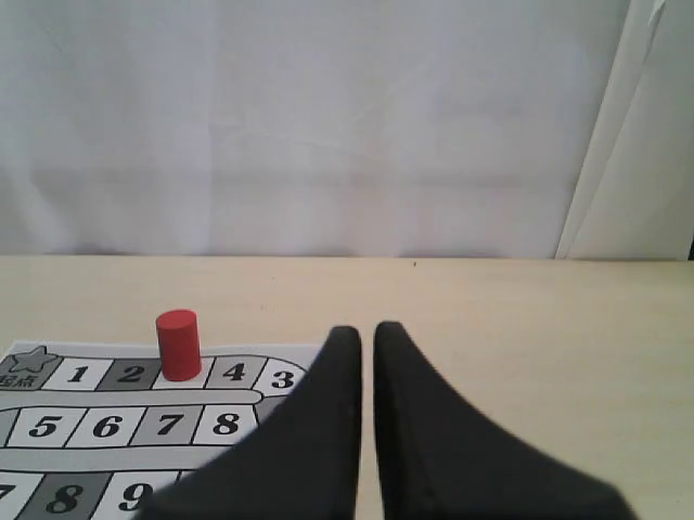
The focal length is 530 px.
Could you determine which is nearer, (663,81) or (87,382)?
(87,382)

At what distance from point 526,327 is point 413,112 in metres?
0.287

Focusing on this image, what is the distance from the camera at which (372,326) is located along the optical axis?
1.859 ft

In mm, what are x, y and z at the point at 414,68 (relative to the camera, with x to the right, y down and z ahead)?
(82, -202, 637)

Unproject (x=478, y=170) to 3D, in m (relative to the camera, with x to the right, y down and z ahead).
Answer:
(0.171, -0.087, 0.691)

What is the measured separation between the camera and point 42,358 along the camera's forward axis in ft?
1.653

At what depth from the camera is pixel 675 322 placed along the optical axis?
591 millimetres

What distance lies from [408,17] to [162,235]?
41.9 centimetres

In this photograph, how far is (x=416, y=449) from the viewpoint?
0.068 m

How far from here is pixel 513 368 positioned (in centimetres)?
50.3

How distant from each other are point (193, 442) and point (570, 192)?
550 mm

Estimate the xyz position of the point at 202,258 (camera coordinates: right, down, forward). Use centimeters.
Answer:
(-19.3, 2.7, 72.1)

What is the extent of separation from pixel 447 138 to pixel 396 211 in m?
0.116

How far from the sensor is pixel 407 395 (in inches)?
3.30

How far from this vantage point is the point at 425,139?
0.673 meters

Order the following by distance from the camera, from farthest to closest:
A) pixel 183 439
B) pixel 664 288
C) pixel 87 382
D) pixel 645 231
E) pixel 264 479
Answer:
pixel 645 231
pixel 664 288
pixel 87 382
pixel 183 439
pixel 264 479

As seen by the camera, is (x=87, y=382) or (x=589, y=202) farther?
(x=589, y=202)

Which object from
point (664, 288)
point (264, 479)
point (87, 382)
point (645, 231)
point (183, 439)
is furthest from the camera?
point (645, 231)

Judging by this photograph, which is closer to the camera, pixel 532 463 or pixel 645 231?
pixel 532 463

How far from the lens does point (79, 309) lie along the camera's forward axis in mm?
588

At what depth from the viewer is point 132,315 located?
578 mm

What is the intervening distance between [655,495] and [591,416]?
0.081m

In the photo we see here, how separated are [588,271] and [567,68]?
0.856 feet
